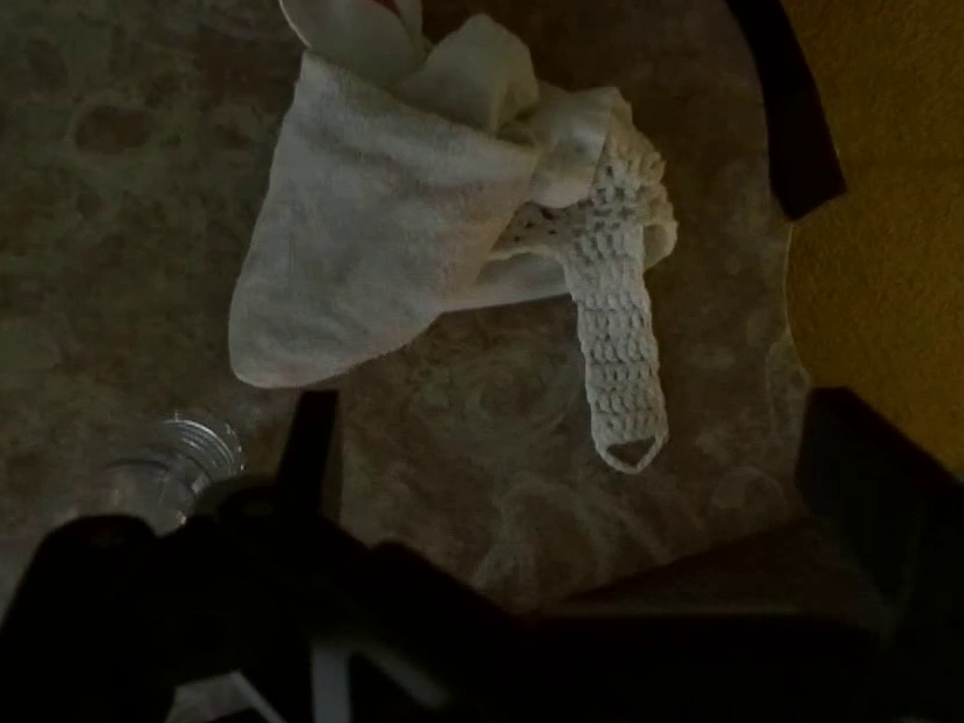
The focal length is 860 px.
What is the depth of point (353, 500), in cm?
49.5
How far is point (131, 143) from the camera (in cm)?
48.2
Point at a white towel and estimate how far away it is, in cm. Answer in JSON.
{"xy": [463, 194], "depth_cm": 41.3}
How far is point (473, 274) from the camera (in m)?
0.440
